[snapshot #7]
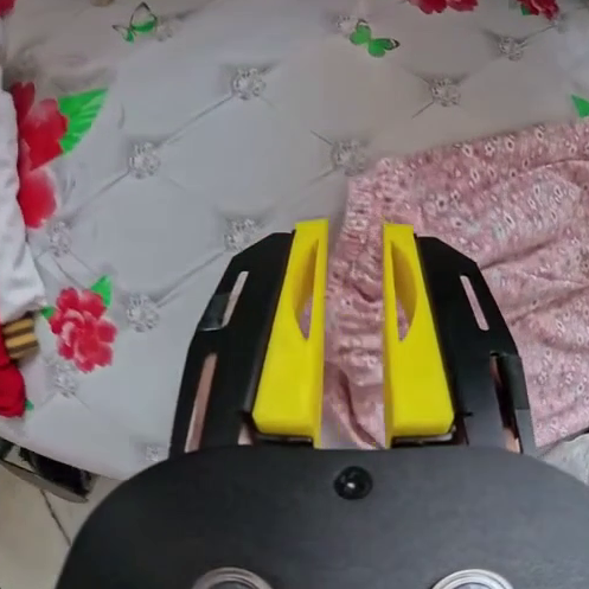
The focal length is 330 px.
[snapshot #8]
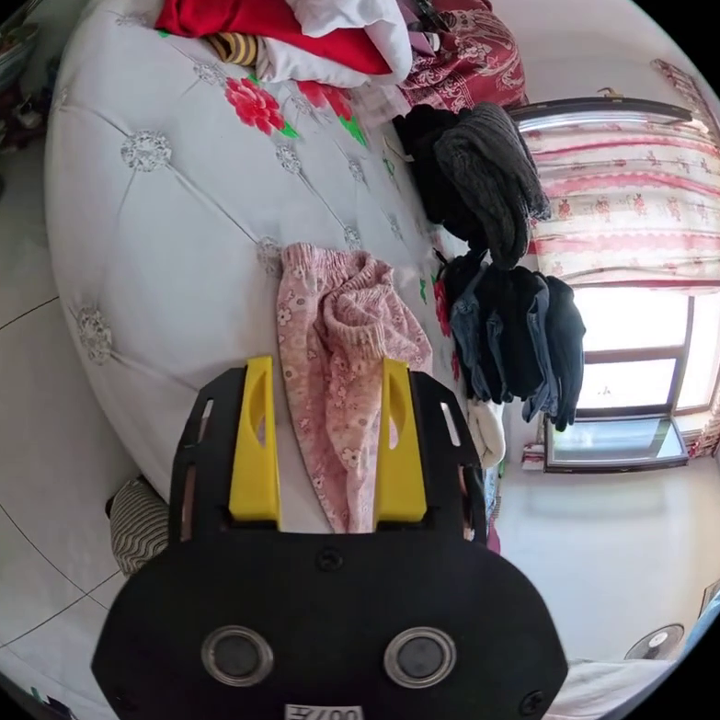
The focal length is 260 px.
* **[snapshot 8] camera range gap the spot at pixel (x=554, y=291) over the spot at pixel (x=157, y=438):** 0.460 m.
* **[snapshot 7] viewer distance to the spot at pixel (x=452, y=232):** 0.309 m.
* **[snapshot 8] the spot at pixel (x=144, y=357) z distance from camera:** 0.128 m.
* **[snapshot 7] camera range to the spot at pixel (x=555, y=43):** 0.280 m.
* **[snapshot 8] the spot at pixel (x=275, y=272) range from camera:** 0.211 m.
